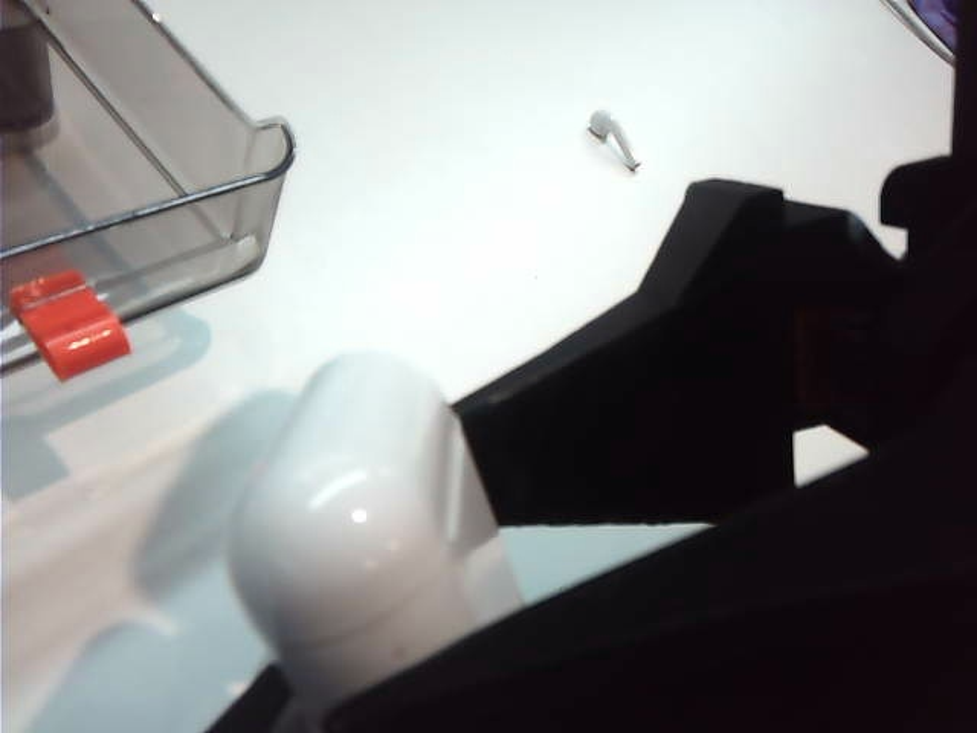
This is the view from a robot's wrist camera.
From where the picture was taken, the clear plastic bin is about 27.1 cm away.
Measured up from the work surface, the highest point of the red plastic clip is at 7.9 cm.
